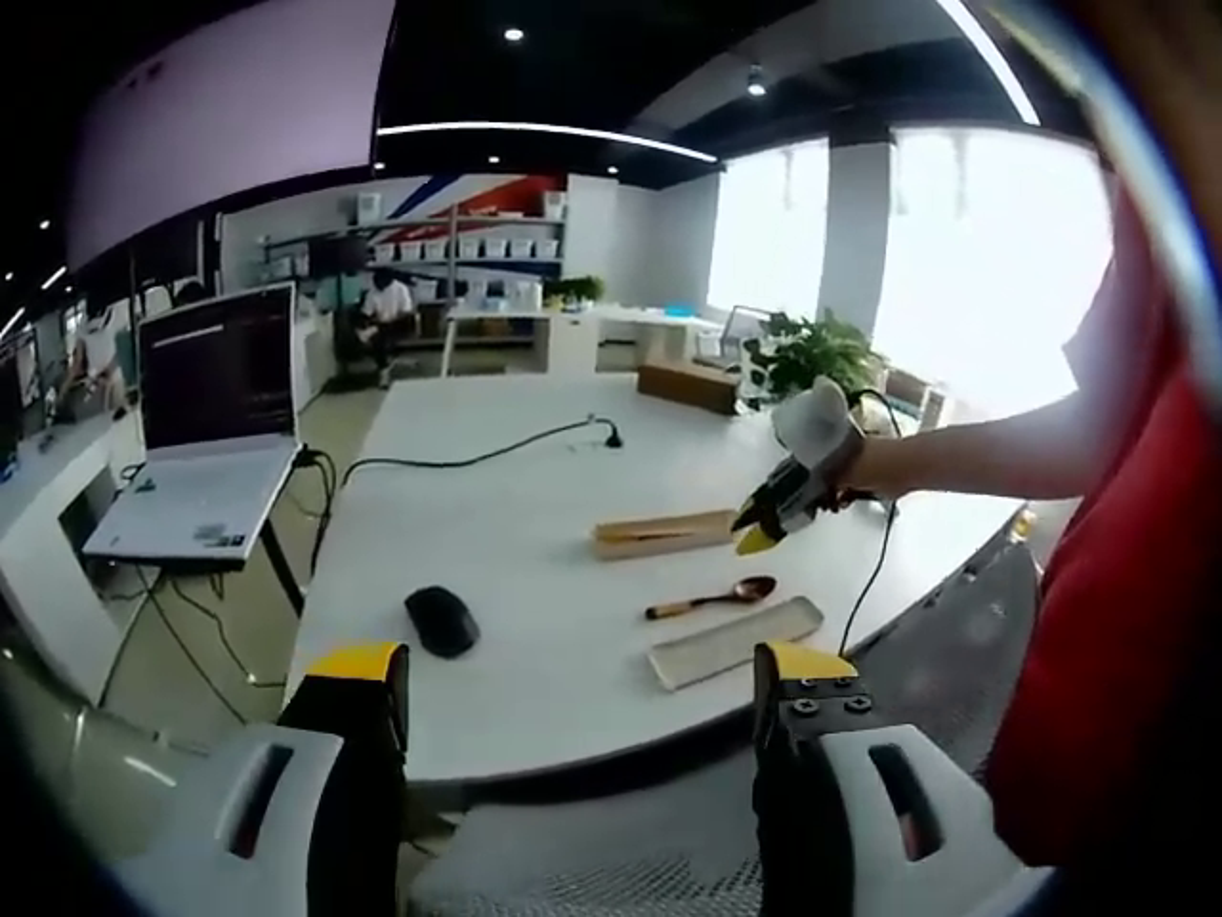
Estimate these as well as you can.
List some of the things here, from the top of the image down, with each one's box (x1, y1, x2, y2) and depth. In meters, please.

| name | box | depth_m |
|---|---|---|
| white storage bin | [544, 191, 567, 222] | 4.788 |
| white storage bin | [510, 239, 535, 260] | 4.922 |
| green potted plant | [544, 275, 605, 308] | 3.333 |
| white storage bin | [412, 281, 437, 302] | 4.856 |
| green potted plant | [743, 311, 882, 407] | 1.060 |
| brown cardboard box | [638, 363, 737, 416] | 1.157 |
| wooden spoon | [645, 577, 777, 621] | 0.483 |
| black computer mouse | [405, 586, 481, 659] | 0.372 |
| beige rectangular tray | [647, 596, 823, 692] | 0.392 |

